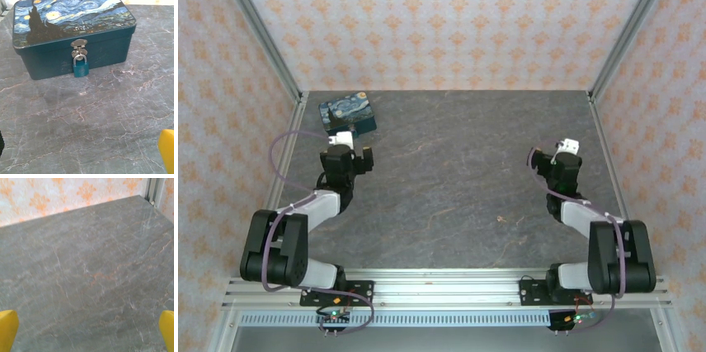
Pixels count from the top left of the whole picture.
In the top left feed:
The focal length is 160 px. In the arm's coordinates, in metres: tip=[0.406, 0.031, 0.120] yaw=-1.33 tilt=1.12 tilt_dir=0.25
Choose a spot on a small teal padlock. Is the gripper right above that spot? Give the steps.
Small teal padlock: at (81, 67)
Where the gripper would land: (83, 167)
Gap right in the picture ~ -0.001 m
Gap up in the picture ~ 0.133 m
Picture right, in the arm's axes = (cos(yaw), sin(yaw)) = (cos(-1.33), sin(-1.33)) = (0.238, -0.971)
Picture up, in the arm's axes = (-sin(yaw), cos(yaw)) = (0.971, 0.238)
Move = gap right * picture right + gap up * picture up = -0.001 * (0.238, -0.971) + 0.133 * (0.971, 0.238) = (0.129, 0.033) m
New position = tip + move = (0.406, 0.031) + (0.129, 0.033) = (0.535, 0.064) m
Distance to move = sqrt(0.129**2 + 0.033**2) = 0.133 m
Lined up (within 0.02 m)? 0.133 >= 0.02, so no
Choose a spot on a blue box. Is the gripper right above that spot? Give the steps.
Blue box: at (72, 30)
Where the gripper would land: (83, 167)
Gap right in the picture ~ -0.011 m
Gap up in the picture ~ 0.155 m
Picture right, in the arm's axes = (cos(yaw), sin(yaw)) = (cos(-1.33), sin(-1.33)) = (0.238, -0.971)
Picture up, in the arm's axes = (-sin(yaw), cos(yaw)) = (0.971, 0.238)
Move = gap right * picture right + gap up * picture up = -0.011 * (0.238, -0.971) + 0.155 * (0.971, 0.238) = (0.148, 0.048) m
New position = tip + move = (0.406, 0.031) + (0.148, 0.048) = (0.554, 0.079) m
Distance to move = sqrt(0.148**2 + 0.048**2) = 0.156 m
Lined up (within 0.02 m)? 0.156 >= 0.02, so no
